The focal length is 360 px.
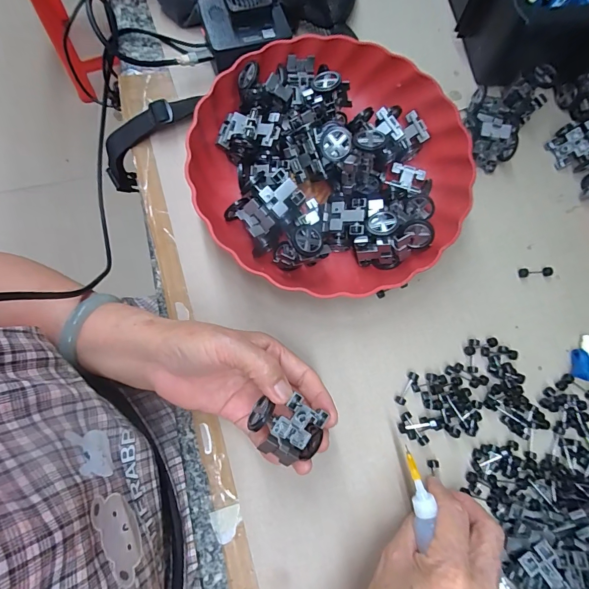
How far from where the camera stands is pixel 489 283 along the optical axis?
1.130 feet

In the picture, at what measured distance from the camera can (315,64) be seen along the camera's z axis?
35.0cm

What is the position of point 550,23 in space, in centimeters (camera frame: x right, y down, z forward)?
(21.8, -23.1, 30.7)

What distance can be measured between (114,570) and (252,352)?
0.145 m

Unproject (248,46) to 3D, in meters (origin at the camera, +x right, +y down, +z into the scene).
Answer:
(-0.043, -0.231, 0.335)

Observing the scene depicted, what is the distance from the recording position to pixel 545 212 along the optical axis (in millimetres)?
365

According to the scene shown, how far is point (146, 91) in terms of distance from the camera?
37.0 cm

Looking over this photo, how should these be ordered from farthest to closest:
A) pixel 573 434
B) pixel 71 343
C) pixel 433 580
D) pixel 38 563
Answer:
1. pixel 573 434
2. pixel 71 343
3. pixel 433 580
4. pixel 38 563

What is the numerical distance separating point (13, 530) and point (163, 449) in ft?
0.563

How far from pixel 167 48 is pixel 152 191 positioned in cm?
17.4

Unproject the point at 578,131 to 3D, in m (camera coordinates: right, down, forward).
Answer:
(0.285, -0.163, 0.361)

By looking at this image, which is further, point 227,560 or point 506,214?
point 506,214

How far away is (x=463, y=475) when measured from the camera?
0.304m

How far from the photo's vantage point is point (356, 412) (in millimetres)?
312

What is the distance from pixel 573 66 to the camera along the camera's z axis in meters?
0.356

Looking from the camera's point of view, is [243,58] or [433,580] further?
[243,58]

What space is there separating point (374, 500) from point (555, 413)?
17.8 centimetres

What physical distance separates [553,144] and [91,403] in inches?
19.28

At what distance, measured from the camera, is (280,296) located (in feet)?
1.092

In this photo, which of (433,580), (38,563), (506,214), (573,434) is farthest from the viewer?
(506,214)

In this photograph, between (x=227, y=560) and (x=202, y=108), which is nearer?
(x=227, y=560)

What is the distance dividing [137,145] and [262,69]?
14.2 centimetres

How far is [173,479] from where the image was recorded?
329 mm
